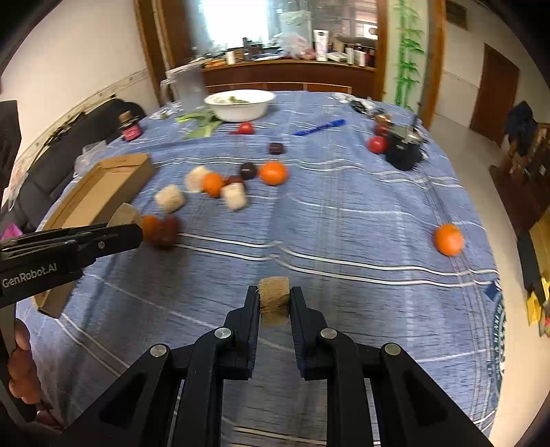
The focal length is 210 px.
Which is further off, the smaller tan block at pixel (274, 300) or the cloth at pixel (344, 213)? It's the cloth.
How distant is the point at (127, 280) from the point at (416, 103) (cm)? Roughly 124.9cm in a straight line.
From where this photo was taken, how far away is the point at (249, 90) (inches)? 17.0in, roughly.
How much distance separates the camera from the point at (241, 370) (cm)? Approximately 6.2cm.
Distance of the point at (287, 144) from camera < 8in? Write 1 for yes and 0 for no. 0
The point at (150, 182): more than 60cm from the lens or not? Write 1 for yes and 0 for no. 0
